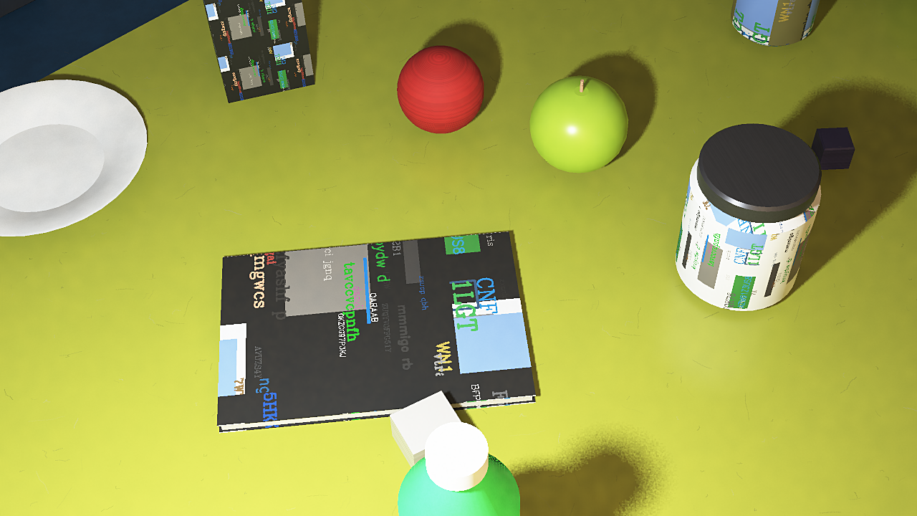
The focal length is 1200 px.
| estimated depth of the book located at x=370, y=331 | 80.4 cm |
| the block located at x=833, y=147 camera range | 88.2 cm |
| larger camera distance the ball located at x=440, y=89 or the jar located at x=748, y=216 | the ball |
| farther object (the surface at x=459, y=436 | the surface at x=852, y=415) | the surface at x=852, y=415 |
